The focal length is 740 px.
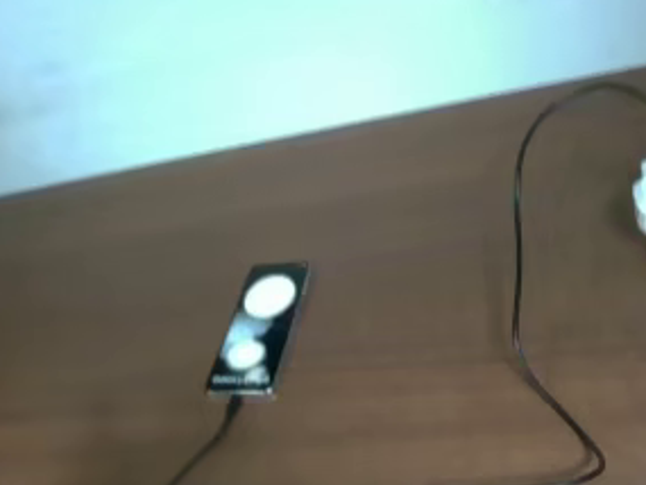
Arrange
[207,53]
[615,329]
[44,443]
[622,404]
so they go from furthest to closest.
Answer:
[207,53]
[44,443]
[615,329]
[622,404]

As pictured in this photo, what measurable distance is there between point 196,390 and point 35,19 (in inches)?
20.48

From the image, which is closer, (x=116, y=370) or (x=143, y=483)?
(x=143, y=483)

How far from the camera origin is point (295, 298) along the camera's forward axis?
0.748 meters

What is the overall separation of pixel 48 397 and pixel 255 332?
0.231 m

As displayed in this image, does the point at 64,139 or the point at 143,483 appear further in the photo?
the point at 64,139

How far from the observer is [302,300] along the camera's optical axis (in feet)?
2.456

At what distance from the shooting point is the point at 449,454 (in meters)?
0.571

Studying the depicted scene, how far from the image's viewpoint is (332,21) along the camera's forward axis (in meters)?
0.874

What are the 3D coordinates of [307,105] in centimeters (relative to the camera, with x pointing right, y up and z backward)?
(-2.0, 17.6, -95.6)

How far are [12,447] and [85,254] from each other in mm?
282

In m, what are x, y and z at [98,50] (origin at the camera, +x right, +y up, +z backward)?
(-0.282, 0.241, -0.935)

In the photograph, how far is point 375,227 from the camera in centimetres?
79.9

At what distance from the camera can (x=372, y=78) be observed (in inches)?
36.13

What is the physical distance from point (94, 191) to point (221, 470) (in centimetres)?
54.6

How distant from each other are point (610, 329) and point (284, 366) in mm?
292

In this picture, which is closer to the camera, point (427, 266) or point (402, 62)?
point (427, 266)

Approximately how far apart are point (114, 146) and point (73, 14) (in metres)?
0.193

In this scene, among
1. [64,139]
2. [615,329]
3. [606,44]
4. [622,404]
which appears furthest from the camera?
[64,139]

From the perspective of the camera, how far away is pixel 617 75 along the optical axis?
0.866m

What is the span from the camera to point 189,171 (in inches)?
39.35

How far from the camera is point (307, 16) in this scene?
0.873 metres

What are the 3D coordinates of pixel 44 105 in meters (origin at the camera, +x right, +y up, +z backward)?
(-0.375, 0.184, -0.998)
